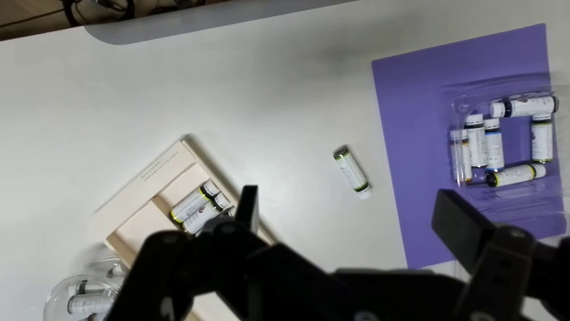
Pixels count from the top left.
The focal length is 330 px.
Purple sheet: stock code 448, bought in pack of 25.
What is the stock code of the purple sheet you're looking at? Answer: 448
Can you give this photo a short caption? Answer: Sorting small vials on a white table
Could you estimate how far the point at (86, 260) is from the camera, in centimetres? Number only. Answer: 49.4
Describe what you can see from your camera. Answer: Your black gripper is over a white table with small labelled vials, some in a clear tray on a purple sheet, some in a wooden box, and one lying on its own.
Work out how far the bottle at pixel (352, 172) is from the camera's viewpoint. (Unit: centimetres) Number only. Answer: 49.0
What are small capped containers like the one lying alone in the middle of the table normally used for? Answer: holding small amounts of contents
